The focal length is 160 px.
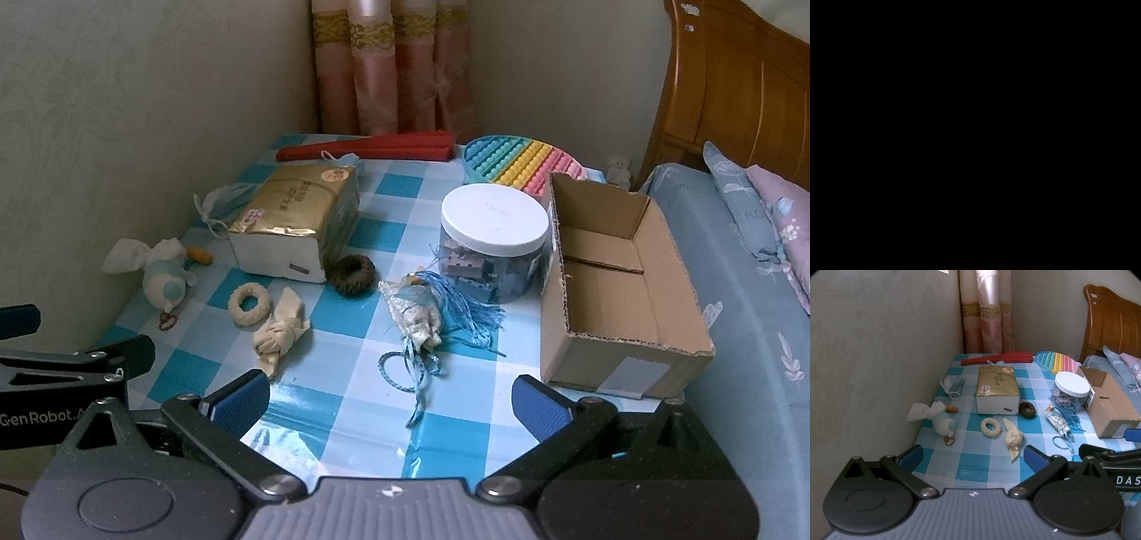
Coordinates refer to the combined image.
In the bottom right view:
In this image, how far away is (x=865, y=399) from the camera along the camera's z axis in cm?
16.7

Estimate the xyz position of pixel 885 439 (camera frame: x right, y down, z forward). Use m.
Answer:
(-0.141, 0.048, 0.213)

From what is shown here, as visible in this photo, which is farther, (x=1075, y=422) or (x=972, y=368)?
(x=972, y=368)

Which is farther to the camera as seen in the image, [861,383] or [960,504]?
[861,383]

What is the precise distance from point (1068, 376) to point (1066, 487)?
0.360 meters

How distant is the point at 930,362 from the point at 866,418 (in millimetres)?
247

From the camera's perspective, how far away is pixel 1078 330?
93.4 cm

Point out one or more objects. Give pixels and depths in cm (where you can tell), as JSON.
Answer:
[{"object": "orange beak", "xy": [951, 408]}, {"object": "cream braided fabric ring", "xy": [990, 427]}, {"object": "gold-wrapped tissue pack", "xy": [997, 392], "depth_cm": 31.1}, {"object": "knotted cream cloth", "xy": [1013, 437], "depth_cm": 26.9}, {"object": "dark brown scrunchie", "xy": [1027, 410], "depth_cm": 35.0}]

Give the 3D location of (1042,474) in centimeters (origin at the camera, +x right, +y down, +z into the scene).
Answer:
(3.6, 3.4, 6.9)

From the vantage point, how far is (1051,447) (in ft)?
0.882

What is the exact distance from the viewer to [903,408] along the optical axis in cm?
26.8

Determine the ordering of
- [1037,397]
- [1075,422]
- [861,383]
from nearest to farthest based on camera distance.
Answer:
[861,383] → [1075,422] → [1037,397]

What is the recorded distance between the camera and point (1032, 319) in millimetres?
992

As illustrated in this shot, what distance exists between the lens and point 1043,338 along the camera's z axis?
107.5 centimetres

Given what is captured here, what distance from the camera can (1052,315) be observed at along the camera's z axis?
93.3 cm

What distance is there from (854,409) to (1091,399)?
0.465m

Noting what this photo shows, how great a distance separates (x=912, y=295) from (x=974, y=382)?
29.5 centimetres

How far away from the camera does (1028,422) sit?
32.4 centimetres
